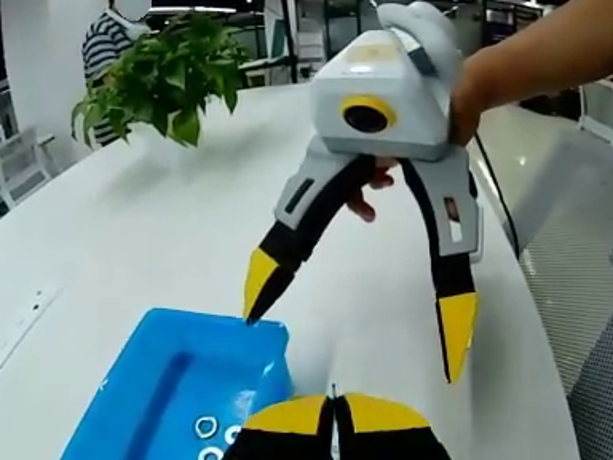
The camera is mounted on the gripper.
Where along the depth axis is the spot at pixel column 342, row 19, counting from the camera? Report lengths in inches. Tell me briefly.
The camera is separated from the spot at pixel column 342, row 19 by 206.1 inches.
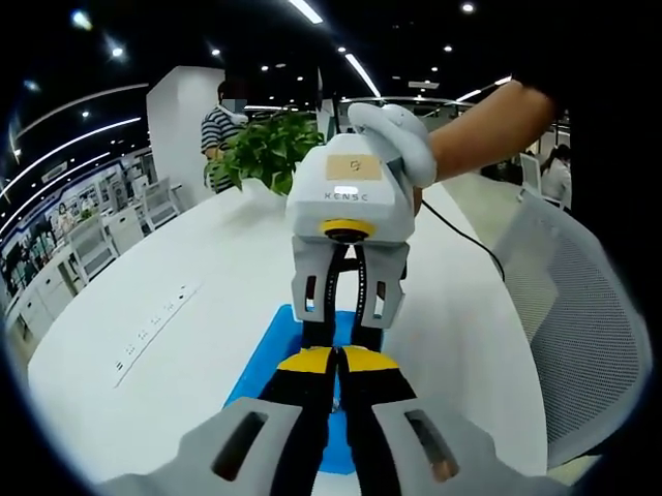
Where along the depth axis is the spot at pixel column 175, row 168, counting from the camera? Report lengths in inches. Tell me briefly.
The camera is separated from the spot at pixel column 175, row 168 by 90.1 inches.
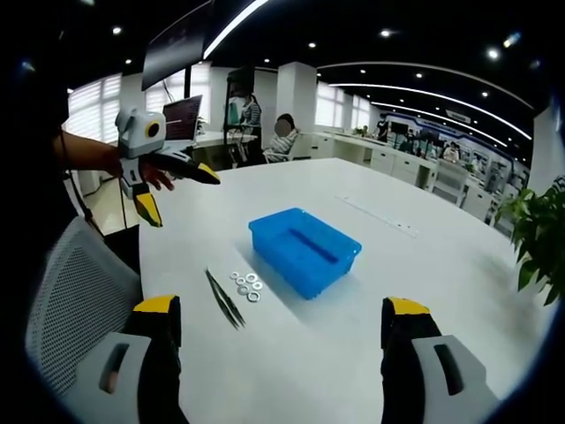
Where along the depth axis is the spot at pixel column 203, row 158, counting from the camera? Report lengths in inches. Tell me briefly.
The camera is separated from the spot at pixel column 203, row 158 by 105.8 inches.
